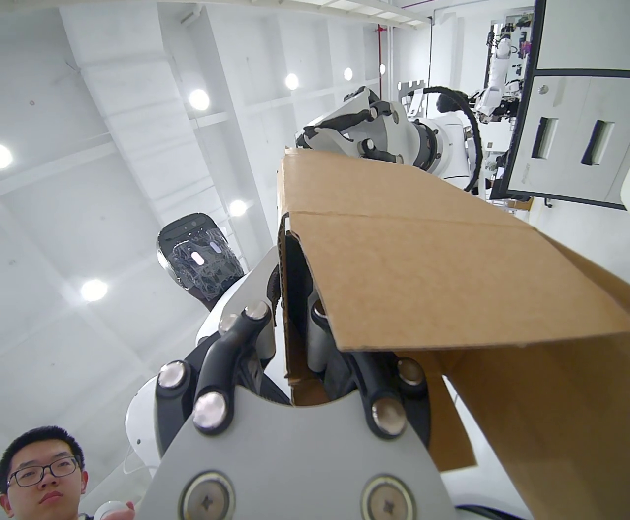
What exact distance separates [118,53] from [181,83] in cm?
93.2

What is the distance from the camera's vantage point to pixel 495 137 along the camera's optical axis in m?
4.75

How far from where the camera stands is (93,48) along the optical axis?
2130 mm

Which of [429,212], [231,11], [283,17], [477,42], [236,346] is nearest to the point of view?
[236,346]

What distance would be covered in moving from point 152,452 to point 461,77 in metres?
7.38

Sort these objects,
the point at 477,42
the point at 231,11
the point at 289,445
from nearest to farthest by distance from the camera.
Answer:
the point at 289,445 → the point at 231,11 → the point at 477,42

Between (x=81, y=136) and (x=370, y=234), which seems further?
(x=81, y=136)

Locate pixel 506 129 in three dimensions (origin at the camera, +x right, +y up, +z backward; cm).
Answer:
(411.3, 252.7, -447.0)

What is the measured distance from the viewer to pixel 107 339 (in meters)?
2.92

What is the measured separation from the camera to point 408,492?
0.04 metres

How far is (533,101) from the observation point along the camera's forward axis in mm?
604

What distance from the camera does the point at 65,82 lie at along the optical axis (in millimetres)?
2187

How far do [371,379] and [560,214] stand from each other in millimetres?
5838

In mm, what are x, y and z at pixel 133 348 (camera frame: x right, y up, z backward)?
(-2352, -1308, -3174)

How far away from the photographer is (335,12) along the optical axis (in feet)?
14.30

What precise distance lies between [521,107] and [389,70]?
23.233 feet

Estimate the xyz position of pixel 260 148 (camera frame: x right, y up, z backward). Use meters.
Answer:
(-0.777, 1.796, -4.052)

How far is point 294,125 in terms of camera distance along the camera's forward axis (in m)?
4.56

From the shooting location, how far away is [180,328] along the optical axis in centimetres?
365.5

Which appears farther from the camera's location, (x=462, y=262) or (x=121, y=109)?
(x=121, y=109)

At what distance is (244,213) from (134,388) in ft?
10.34

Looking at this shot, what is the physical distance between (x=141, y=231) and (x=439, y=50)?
7.19m

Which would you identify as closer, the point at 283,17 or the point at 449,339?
the point at 449,339
